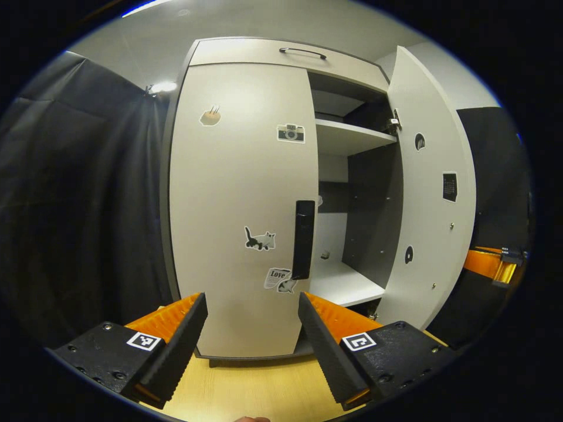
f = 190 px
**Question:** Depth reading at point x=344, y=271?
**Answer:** 581mm

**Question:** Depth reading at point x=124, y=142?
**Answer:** 587mm

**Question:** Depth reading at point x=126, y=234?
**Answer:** 649mm

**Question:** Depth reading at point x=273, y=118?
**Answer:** 284mm

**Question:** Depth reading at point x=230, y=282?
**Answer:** 299mm

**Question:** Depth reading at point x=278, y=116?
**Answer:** 285mm

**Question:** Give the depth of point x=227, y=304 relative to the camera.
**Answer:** 305mm

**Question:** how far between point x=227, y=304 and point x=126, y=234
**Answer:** 714mm

